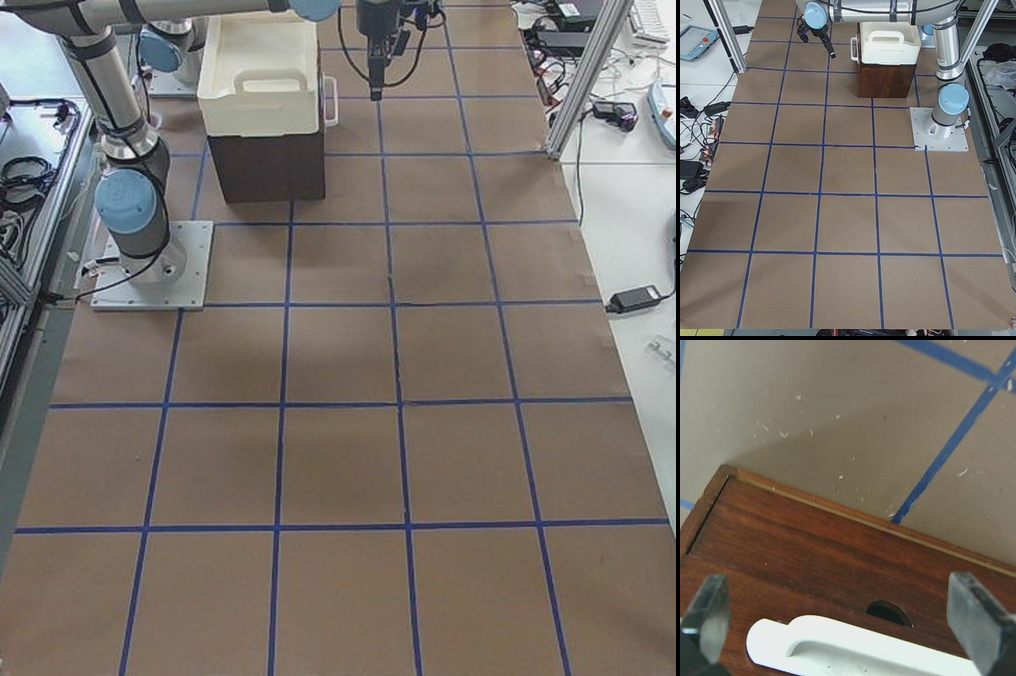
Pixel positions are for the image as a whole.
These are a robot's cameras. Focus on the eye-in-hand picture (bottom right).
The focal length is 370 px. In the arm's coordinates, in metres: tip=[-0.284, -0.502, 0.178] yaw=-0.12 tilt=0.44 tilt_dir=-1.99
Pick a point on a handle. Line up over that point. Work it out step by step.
Handle: at (868, 648)
Going straight down, the gripper lands at: (859, 405)
Offset right in the image ≈ 0.018 m
Offset up in the image ≈ -0.091 m
Image right, in the arm's axes = (cos(yaw), sin(yaw)) = (cos(-0.12), sin(-0.12)) = (0.993, -0.120)
Image up, in the arm's axes = (-sin(yaw), cos(yaw)) = (0.120, 0.993)
Move = offset right × image right + offset up × image up = 0.018 × (0.993, -0.120) + (-0.091) × (0.120, 0.993) = (0.007, -0.093) m
Target = tip + move = (-0.284, -0.502) + (0.007, -0.093) = (-0.277, -0.595) m
Length of the move = √(0.007² + (-0.093)²) = 0.093 m
Already lined up (within 0.02 m)? 0.093 ≥ 0.02, so no
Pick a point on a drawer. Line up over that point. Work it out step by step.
Drawer: at (853, 549)
Going straight down, the gripper lands at: (859, 405)
Offset right in the image ≈ 0.004 m
Offset up in the image ≈ -0.113 m
Image right, in the arm's axes = (cos(yaw), sin(yaw)) = (cos(-0.12), sin(-0.12)) = (0.993, -0.120)
Image up, in the arm's axes = (-sin(yaw), cos(yaw)) = (0.120, 0.993)
Move = offset right × image right + offset up × image up = 0.004 × (0.993, -0.120) + (-0.113) × (0.120, 0.993) = (-0.010, -0.113) m
Target = tip + move = (-0.284, -0.502) + (-0.010, -0.113) = (-0.294, -0.615) m
Length of the move = √((-0.010)² + (-0.113)²) = 0.113 m
Already lined up (within 0.02 m)? 0.113 ≥ 0.02, so no
